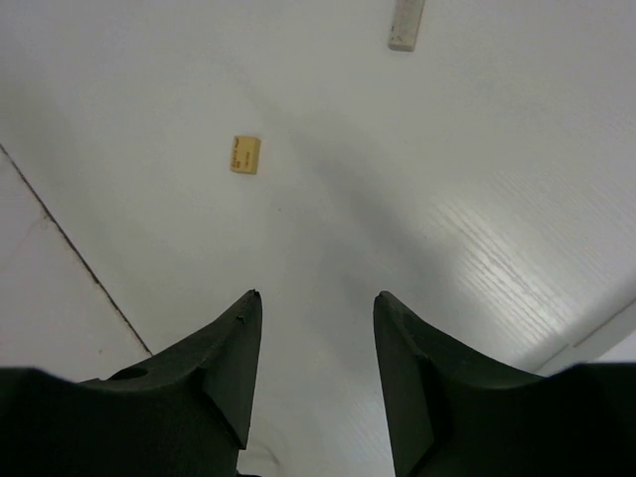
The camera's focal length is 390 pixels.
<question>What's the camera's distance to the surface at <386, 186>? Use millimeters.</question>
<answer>324 millimeters</answer>
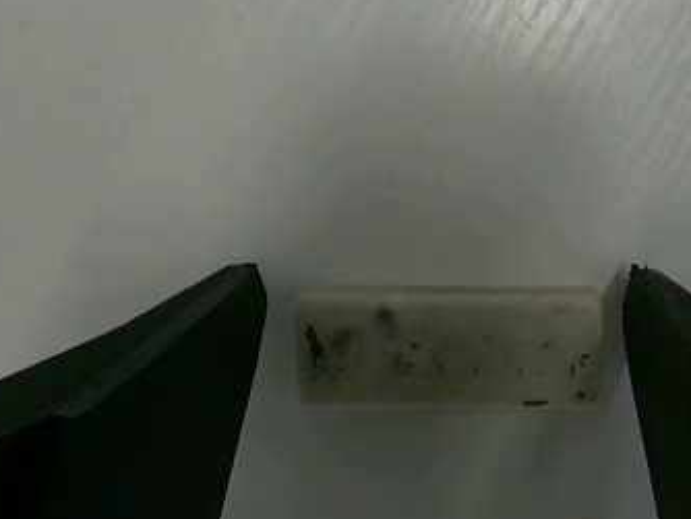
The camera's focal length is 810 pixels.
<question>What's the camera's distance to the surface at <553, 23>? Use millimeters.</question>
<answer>137 millimeters</answer>
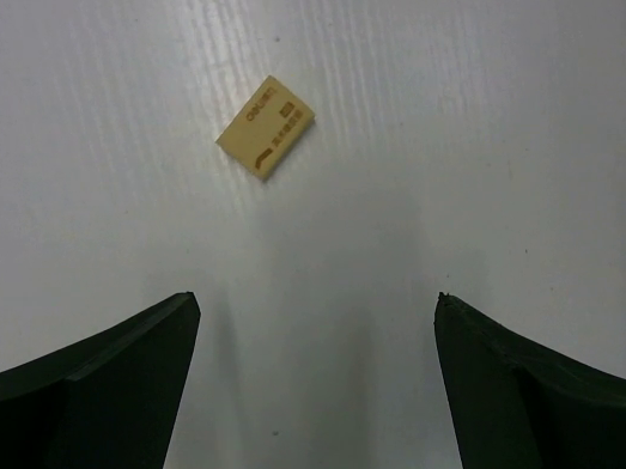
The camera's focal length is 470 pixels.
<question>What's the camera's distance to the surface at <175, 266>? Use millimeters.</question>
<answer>188 millimeters</answer>
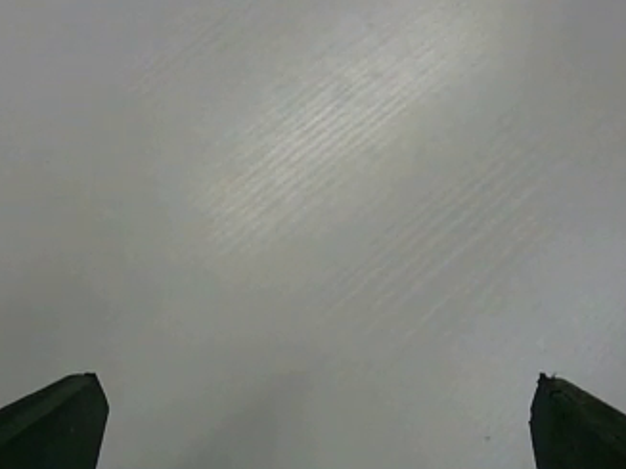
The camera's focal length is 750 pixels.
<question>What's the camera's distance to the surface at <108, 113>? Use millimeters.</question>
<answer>291 millimeters</answer>
